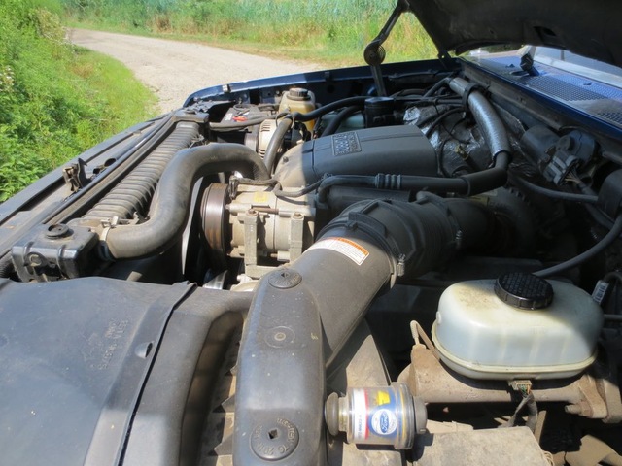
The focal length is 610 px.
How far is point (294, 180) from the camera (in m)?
1.040
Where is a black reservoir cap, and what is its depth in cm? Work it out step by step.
Pixel: (524, 290)
Edges: (495, 284), (552, 296)
Apparent size = sqrt((552 - 495)^2 + (296 - 284)^2) = 58 px
True size ≈ 6.2 cm
Distance from the camera = focal length * true size / apparent size = 610 * 6.2 / 58 = 65.2 cm
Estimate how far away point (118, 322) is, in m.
0.604
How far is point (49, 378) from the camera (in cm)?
55.6
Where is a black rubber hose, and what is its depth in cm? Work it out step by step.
Pixel: (426, 182)
Edges: (319, 185), (505, 178)
Apparent size = sqrt((505 - 319)^2 + (185 - 178)^2) = 186 px
True size ≈ 27.9 cm
Distance from the camera = focal length * true size / apparent size = 610 * 27.9 / 186 = 91.5 cm
